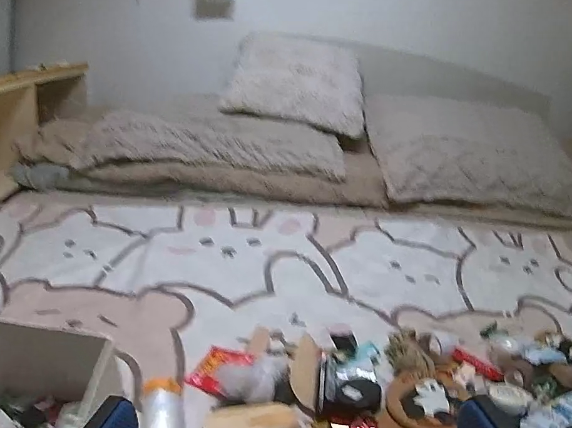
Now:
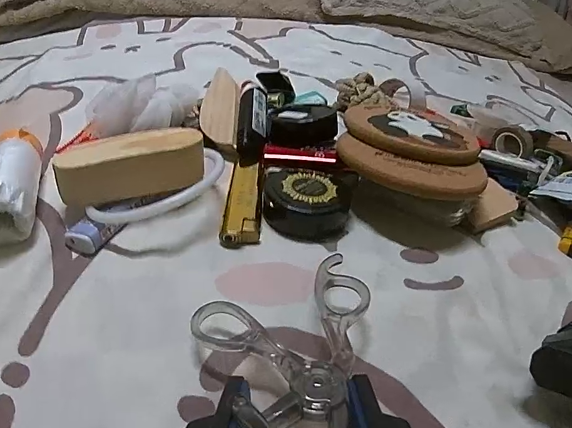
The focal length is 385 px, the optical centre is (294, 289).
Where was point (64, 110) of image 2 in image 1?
[181, 327]
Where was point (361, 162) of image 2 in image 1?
out of view
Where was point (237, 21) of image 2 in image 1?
[314, 218]
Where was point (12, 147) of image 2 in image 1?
[168, 402]
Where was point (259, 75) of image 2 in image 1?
[332, 337]
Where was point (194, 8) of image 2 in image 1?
[277, 192]
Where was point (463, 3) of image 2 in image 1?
[512, 175]
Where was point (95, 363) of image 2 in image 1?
out of view
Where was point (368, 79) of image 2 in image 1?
[411, 333]
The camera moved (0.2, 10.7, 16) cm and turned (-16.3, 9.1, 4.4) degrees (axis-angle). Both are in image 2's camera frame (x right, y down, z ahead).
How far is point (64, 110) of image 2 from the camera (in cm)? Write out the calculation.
Same point in image 1: (181, 327)
Lens distortion: too large to triangulate
Estimated depth ≈ 29.8 cm
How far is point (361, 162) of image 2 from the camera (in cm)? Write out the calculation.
Same point in image 1: out of view, so can't triangulate
Estimated depth ≈ 19.9 cm
